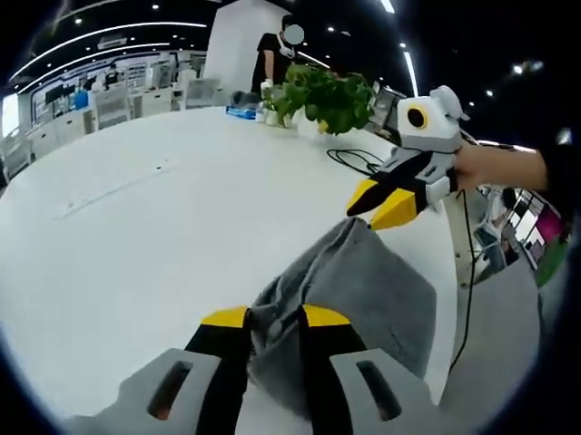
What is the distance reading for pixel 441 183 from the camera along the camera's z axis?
0.467 feet

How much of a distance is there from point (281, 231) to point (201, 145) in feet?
1.09

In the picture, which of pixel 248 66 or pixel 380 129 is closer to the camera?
pixel 248 66

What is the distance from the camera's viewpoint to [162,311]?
0.460ft

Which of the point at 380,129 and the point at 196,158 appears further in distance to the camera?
the point at 380,129

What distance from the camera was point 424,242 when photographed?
33.0cm

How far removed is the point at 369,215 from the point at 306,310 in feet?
0.98

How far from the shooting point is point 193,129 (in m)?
0.52

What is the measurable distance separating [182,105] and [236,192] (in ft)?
8.09

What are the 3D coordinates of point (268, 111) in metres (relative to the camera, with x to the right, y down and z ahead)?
(-0.058, -0.416, 0.652)

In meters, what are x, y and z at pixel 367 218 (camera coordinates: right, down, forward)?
(0.156, -0.003, 0.336)

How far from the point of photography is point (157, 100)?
1649mm

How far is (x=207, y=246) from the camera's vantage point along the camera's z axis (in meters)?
0.21

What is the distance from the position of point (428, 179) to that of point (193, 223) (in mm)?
280

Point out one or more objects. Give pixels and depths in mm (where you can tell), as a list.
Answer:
- broad white table (154, 236): 202 mm
- soft grey fabric towel (349, 304)

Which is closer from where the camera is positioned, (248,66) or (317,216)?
(317,216)

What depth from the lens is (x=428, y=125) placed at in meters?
0.15

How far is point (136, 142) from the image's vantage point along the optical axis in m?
0.39
